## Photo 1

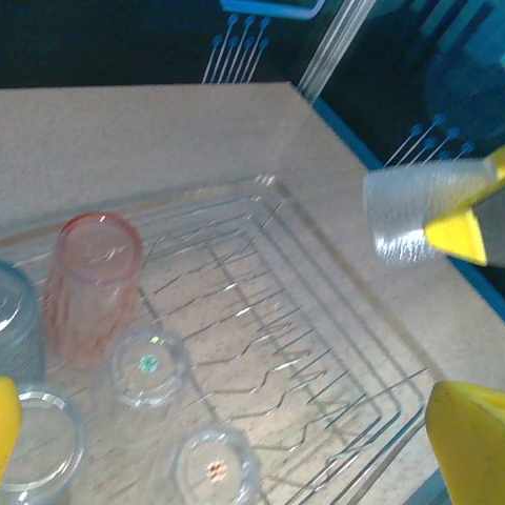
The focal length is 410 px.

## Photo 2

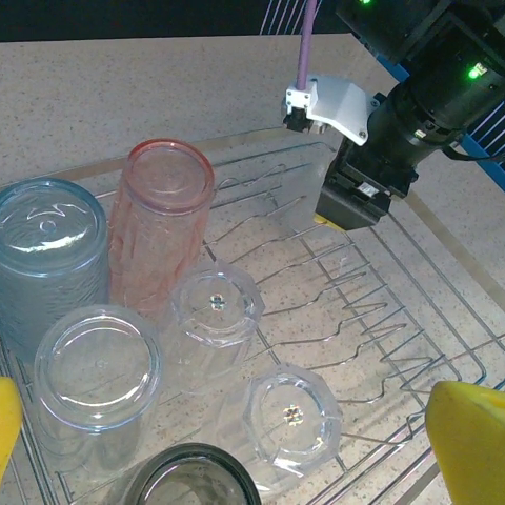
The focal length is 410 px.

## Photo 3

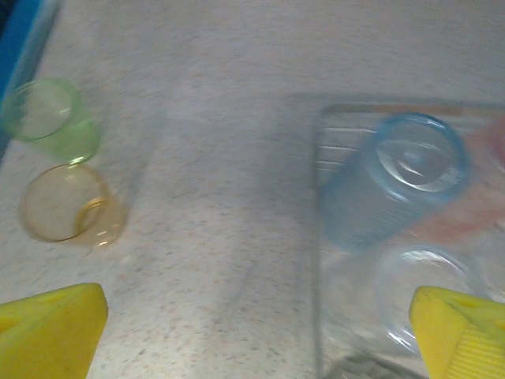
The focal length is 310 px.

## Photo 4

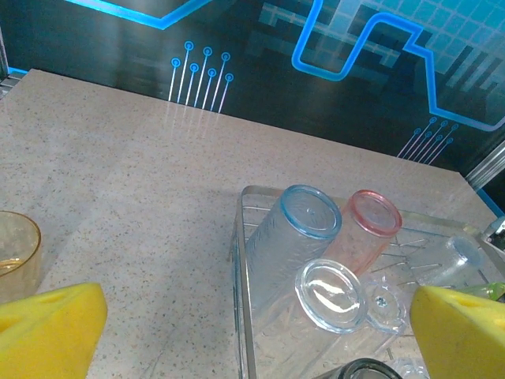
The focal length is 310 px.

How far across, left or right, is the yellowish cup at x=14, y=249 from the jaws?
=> 255 millimetres to the left
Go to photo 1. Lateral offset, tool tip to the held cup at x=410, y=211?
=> 124 millimetres to the right
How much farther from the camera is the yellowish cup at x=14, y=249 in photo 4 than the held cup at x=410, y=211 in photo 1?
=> 50 millimetres
